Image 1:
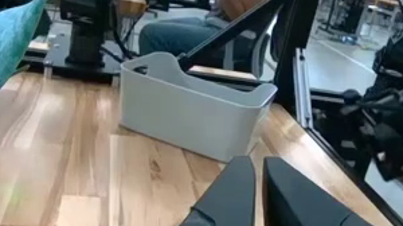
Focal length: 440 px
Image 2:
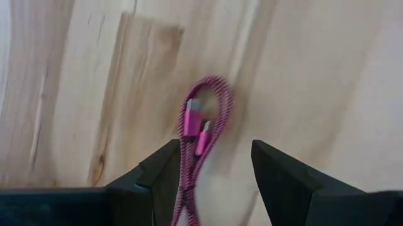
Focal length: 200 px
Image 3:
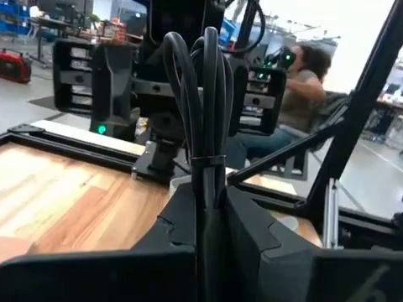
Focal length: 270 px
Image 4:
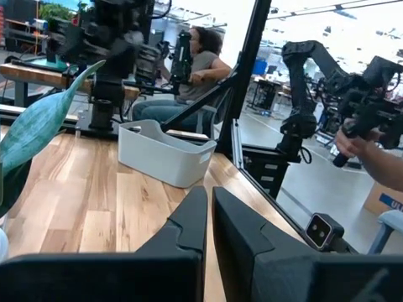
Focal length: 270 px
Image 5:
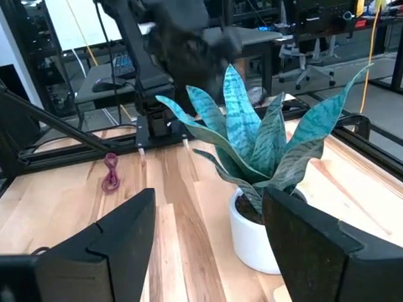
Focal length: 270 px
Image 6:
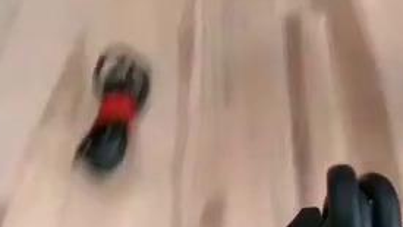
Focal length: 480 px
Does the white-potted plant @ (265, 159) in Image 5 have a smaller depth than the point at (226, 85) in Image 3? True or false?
False.

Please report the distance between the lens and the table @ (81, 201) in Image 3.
20 inches.

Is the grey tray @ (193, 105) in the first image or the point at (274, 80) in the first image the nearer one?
The grey tray @ (193, 105) in the first image.

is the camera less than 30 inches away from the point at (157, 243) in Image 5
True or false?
True.

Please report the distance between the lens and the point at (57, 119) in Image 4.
8 inches.

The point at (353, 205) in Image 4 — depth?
124 inches.

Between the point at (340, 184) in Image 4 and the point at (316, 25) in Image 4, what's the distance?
106 inches.

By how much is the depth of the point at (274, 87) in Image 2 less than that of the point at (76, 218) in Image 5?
12 inches.

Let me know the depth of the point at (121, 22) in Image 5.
23 inches.

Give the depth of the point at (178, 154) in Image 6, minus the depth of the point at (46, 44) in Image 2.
10 inches.

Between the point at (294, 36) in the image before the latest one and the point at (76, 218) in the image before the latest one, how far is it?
86 inches.

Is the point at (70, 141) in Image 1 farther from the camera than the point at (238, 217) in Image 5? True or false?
True.

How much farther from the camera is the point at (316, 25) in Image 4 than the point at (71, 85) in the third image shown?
173 inches.

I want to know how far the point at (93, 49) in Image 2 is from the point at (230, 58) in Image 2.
4 inches.

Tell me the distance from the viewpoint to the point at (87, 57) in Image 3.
8 inches.

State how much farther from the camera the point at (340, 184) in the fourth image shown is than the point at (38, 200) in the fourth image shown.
130 inches.

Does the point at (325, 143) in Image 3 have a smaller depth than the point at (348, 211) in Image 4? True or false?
True.

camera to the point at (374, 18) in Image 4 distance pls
169 inches.

